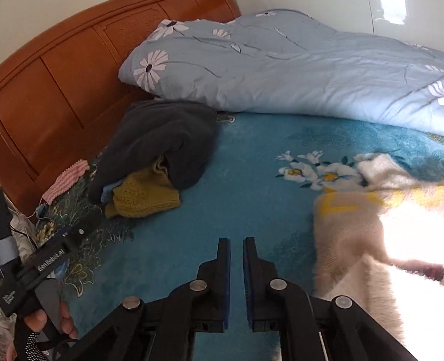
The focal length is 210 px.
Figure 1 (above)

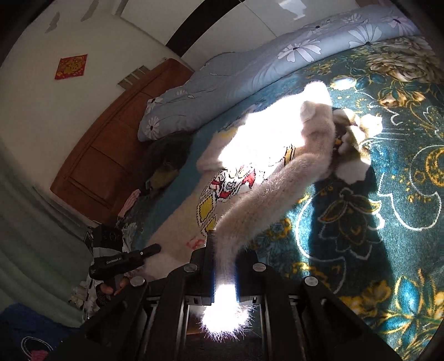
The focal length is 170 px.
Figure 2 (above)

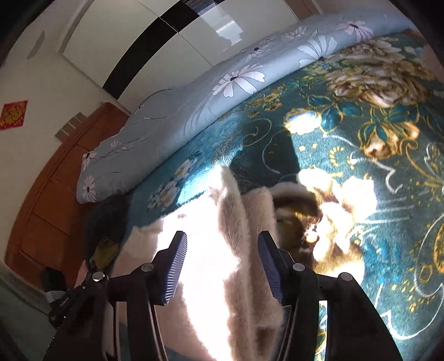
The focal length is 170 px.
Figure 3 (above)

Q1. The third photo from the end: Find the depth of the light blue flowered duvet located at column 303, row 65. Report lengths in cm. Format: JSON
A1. {"estimate_cm": 56.0}

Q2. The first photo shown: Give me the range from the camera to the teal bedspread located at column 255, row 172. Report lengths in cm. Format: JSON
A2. {"estimate_cm": 38.7}

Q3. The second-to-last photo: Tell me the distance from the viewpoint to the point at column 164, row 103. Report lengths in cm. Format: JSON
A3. {"estimate_cm": 100.0}

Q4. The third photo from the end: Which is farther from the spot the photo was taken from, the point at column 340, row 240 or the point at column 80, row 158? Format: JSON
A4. {"estimate": "point at column 80, row 158"}

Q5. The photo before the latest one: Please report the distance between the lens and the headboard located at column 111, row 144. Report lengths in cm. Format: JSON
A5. {"estimate_cm": 99.5}

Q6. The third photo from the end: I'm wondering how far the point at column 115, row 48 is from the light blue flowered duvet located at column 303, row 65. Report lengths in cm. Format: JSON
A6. {"estimate_cm": 75.4}

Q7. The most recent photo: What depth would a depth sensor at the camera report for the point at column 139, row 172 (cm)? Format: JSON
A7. {"estimate_cm": 66.0}

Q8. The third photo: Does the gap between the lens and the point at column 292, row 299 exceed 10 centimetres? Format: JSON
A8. {"estimate": false}

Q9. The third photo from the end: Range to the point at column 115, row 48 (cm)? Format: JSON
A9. {"estimate_cm": 70.3}

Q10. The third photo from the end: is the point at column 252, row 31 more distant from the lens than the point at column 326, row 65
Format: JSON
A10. {"estimate": true}

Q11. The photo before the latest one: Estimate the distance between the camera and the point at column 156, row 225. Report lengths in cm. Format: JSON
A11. {"estimate_cm": 54.1}

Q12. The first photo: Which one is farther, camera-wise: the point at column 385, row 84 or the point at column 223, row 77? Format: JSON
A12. {"estimate": "point at column 223, row 77"}

